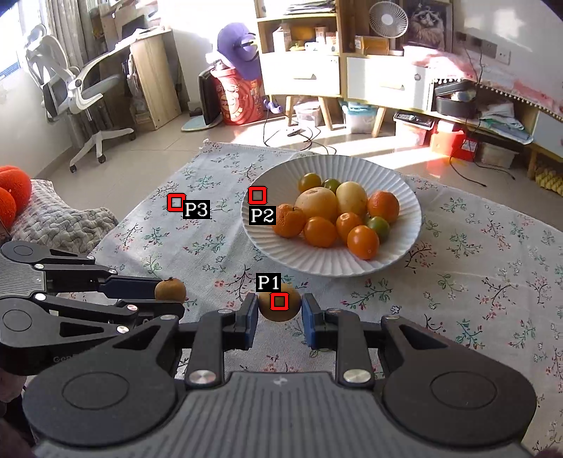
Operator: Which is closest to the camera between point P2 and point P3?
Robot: point P2
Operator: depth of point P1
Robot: 0.138 m
